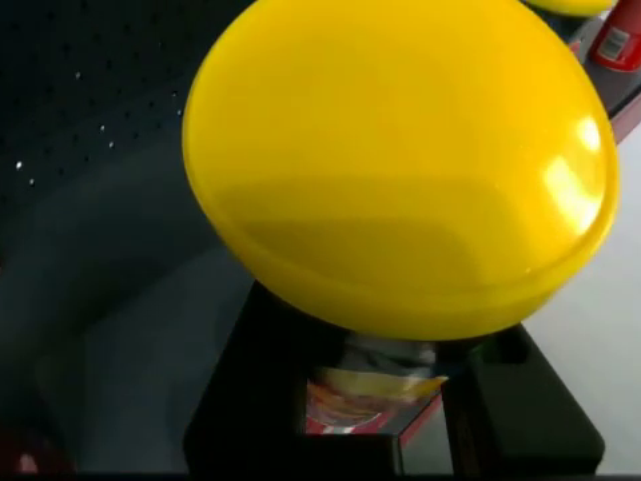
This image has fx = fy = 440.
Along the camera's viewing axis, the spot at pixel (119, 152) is 16.7 in out.
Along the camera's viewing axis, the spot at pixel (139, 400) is 11.4 in out.
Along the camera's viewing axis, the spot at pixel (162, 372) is 11.8 in out.
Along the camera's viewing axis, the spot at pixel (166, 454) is 10.5 in out.
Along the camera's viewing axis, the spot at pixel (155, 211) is 15.3 in out.
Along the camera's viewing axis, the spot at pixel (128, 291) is 13.4 in out.
